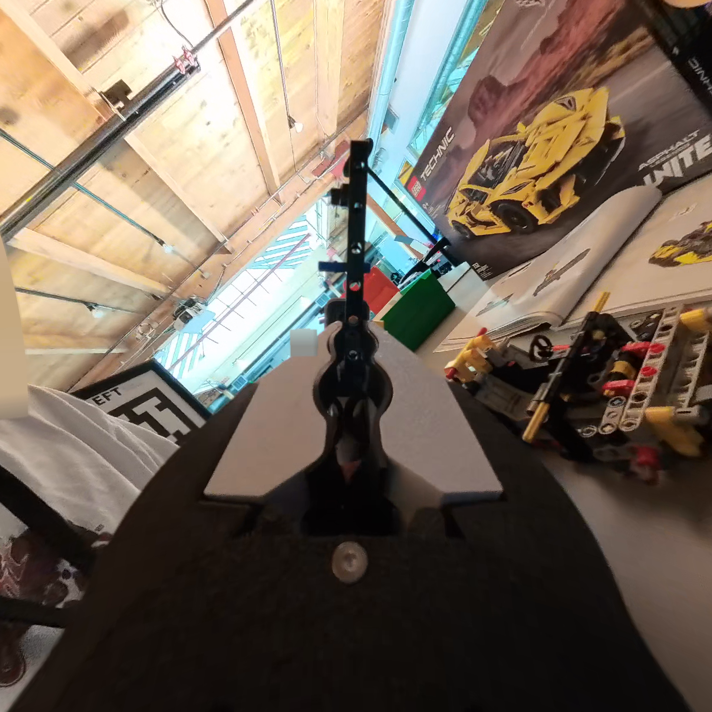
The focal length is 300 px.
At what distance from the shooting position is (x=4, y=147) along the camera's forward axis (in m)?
2.045

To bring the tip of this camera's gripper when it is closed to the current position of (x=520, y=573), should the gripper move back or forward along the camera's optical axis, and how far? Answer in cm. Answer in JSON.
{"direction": "back", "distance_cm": 10.4}

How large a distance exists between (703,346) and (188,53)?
3.255 metres

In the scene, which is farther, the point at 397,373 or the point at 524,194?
the point at 524,194

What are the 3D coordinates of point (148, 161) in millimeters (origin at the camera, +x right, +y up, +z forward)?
(-1914, 1797, 2760)

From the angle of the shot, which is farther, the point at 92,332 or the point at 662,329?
the point at 92,332

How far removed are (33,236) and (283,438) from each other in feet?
12.620

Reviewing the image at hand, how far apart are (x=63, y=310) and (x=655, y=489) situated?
505.9 cm

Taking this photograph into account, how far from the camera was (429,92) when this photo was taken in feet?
14.246

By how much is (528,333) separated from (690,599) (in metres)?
0.256

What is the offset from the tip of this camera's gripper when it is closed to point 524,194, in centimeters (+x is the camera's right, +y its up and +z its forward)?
(24.4, 21.9, 28.0)

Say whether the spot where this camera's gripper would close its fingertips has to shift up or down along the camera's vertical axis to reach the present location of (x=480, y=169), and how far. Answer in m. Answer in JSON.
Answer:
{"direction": "up", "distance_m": 0.270}

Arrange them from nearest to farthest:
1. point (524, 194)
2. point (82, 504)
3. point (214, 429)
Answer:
point (214, 429) → point (82, 504) → point (524, 194)

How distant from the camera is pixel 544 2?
285 millimetres

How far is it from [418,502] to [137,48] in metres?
3.569

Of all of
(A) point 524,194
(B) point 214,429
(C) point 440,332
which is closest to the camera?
(B) point 214,429

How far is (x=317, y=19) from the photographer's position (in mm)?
3246

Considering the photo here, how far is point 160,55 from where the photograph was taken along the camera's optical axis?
236.9 cm

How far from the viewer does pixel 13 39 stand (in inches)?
68.56

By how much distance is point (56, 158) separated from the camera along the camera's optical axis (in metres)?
2.334

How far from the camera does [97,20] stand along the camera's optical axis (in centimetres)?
196.0

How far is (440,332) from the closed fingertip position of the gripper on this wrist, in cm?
48.3

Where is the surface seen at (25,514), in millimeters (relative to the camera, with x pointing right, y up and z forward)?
(-237, -114, 215)

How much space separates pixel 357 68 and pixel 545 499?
5.898 meters

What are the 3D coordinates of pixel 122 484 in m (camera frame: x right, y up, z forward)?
(-0.225, -0.123, 0.288)

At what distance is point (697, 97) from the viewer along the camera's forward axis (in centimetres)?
25.9

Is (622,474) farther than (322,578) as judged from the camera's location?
Yes
